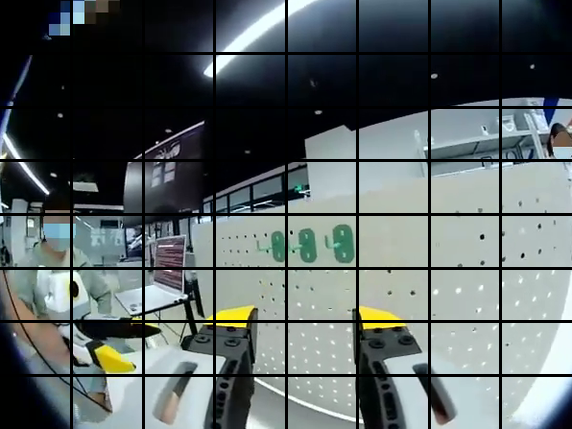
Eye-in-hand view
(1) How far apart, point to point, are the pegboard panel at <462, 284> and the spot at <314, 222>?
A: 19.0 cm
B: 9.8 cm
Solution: A
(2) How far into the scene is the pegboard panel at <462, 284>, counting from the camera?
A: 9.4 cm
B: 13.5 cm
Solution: B
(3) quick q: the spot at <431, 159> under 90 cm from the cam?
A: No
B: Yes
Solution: A
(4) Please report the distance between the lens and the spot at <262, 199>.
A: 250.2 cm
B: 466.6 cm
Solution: B
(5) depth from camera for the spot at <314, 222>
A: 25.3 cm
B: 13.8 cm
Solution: A
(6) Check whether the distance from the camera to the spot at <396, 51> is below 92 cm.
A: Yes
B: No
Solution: B
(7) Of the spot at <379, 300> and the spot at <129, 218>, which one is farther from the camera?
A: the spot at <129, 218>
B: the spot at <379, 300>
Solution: A
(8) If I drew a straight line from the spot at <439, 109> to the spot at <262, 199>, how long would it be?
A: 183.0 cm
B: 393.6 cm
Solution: B
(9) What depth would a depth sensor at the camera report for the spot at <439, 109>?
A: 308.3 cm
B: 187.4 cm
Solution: B
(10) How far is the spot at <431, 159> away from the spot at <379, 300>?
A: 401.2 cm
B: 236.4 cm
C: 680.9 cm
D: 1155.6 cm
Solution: B
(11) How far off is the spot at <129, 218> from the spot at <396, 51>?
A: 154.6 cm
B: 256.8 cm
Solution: B
